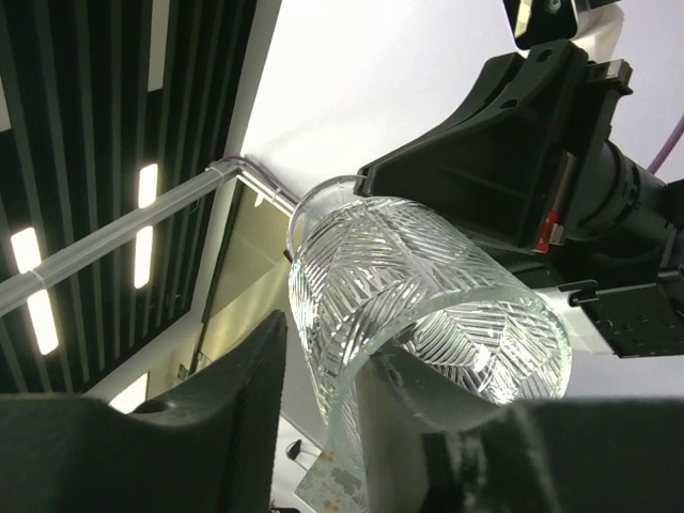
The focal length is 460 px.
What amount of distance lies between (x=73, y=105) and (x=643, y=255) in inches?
86.41

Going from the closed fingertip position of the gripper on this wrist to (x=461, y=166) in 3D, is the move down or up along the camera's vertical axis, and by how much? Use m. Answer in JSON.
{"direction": "up", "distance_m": 0.062}

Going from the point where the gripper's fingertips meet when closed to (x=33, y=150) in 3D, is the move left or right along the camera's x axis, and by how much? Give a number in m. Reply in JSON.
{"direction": "left", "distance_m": 1.298}

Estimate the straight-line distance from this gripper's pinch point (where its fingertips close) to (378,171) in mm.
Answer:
86

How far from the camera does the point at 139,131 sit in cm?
233.6

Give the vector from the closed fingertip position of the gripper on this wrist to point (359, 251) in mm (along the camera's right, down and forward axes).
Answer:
(13, -22, 1)

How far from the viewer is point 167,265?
11.702 feet

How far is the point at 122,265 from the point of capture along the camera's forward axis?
3053 mm

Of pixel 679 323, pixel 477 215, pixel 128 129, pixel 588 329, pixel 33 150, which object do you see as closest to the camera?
pixel 477 215

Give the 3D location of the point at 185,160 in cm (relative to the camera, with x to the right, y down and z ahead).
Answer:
(-98.2, -59.9, 285.2)

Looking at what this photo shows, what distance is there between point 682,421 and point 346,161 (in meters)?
0.851

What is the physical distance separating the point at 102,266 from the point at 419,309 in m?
3.156

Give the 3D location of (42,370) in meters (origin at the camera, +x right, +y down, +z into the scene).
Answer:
(-2.041, 0.774, 3.023)

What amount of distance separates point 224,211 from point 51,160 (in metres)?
1.569

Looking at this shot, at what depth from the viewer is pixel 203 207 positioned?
11.362 ft

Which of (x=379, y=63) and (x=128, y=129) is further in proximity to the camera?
(x=128, y=129)

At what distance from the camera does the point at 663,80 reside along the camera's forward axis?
1.807 ft

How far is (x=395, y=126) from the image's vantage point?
2.532 ft

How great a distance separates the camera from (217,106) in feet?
9.068

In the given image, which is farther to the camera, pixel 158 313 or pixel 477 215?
pixel 158 313

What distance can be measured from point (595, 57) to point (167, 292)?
3.986 m

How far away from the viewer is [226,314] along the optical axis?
4.459 meters

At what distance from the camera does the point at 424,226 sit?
156 millimetres

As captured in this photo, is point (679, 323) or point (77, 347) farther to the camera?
point (77, 347)

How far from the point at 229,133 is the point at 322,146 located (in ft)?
7.780

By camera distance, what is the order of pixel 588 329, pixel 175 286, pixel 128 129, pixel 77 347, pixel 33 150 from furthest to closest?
pixel 175 286 > pixel 77 347 > pixel 128 129 > pixel 33 150 > pixel 588 329

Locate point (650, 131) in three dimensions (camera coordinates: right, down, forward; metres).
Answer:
(0.380, -0.154, 0.584)
